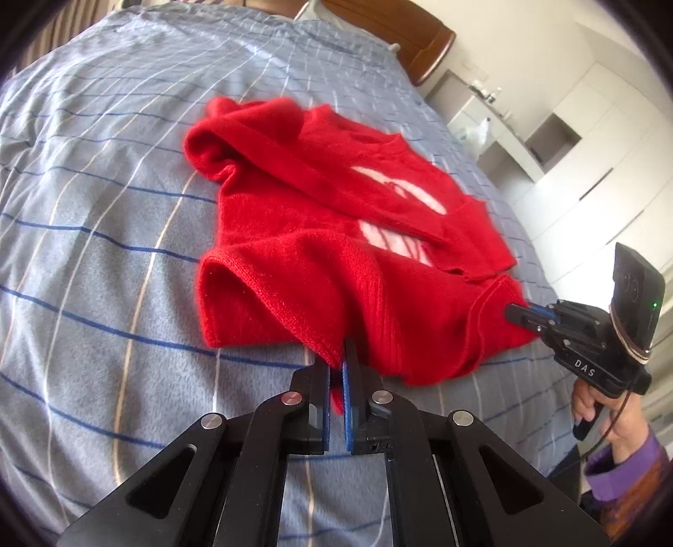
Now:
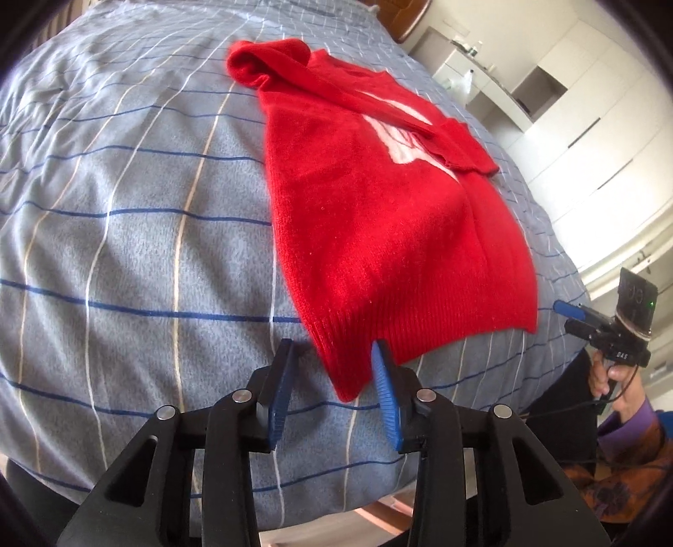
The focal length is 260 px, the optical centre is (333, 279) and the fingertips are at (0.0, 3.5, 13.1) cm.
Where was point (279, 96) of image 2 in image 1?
[245, 203]
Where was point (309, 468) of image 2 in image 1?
out of view
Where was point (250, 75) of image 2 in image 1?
[213, 164]
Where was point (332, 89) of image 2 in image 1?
[323, 185]
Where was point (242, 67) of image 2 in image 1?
[203, 152]
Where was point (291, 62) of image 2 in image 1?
[267, 144]
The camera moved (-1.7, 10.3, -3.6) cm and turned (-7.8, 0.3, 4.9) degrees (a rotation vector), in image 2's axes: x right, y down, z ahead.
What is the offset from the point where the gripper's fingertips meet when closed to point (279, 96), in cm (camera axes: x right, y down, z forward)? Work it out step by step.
In image 1: (245, 203)
Lens distortion: too large to triangulate
Estimated depth ≈ 19.5 cm
Right of the camera ≈ -5.0 cm
Down from the camera ≈ -17.1 cm
From the fingertips = (right, down, depth) − fingertips = (-5.0, -17.1, 19.5) − (0.0, 3.5, 13.1) = (-5.0, -20.6, 6.4) cm
Between the fingers? no
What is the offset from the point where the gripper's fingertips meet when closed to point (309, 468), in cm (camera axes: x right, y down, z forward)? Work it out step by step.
In image 1: out of view, so can't triangulate
Estimated depth ≈ 12.8 cm
Right of the camera ≈ -1.4 cm
Down from the camera ≈ 11.5 cm
From the fingertips = (right, down, depth) − fingertips = (-1.4, 11.5, 12.8) − (0.0, 3.5, 13.1) = (-1.4, 8.0, -0.3) cm
Between the fingers? no
